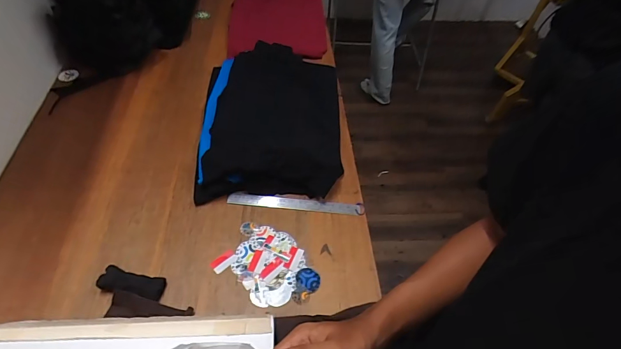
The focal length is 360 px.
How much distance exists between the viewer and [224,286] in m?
0.760

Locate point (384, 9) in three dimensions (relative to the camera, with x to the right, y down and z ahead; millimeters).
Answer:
(405, -904, 1954)

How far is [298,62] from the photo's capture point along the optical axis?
1214 millimetres

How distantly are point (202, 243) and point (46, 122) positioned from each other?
0.604 m

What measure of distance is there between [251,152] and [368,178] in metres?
1.198

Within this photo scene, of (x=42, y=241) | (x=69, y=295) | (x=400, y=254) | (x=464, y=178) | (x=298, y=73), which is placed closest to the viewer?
(x=69, y=295)

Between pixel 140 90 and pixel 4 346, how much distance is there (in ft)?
2.479

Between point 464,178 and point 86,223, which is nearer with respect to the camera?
point 86,223

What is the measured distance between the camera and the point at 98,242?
784 mm

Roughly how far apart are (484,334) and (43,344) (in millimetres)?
658

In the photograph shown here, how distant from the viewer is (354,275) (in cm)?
79.3

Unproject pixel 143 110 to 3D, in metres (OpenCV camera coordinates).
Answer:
(-0.486, -0.188, 1.044)

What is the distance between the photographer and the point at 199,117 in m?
1.085

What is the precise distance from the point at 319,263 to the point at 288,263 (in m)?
0.069

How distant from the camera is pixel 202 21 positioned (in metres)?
1.361

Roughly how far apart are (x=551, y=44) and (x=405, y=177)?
91.4 centimetres

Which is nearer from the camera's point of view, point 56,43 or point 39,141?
point 39,141

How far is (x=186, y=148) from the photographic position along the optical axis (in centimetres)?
101.4

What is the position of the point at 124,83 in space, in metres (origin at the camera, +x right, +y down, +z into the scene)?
(-0.571, -0.279, 1.096)

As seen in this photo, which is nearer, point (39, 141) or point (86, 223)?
point (86, 223)

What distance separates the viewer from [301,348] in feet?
1.182

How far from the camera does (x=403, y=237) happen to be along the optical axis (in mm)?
1751

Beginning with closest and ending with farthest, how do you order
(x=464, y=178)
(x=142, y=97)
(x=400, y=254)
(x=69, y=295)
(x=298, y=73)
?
(x=69, y=295) < (x=142, y=97) < (x=298, y=73) < (x=400, y=254) < (x=464, y=178)
